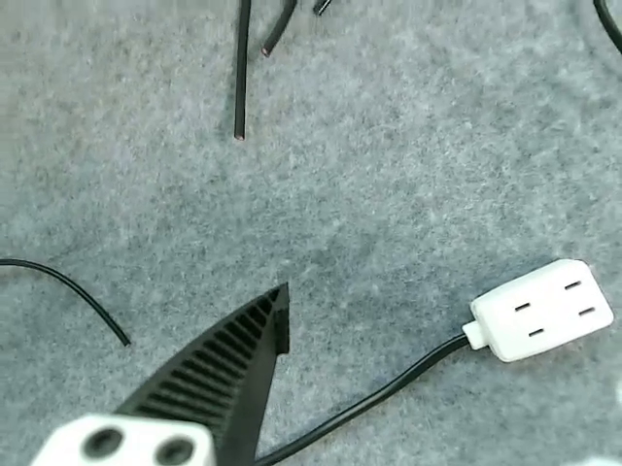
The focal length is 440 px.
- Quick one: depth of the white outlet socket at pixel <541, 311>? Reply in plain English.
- Maybe 184 millimeters.
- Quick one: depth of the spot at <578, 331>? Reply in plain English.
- Maybe 181 millimeters.
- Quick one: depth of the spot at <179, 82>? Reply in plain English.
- Maybe 238 millimeters.
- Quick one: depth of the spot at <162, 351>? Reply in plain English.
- Maybe 229 millimeters.
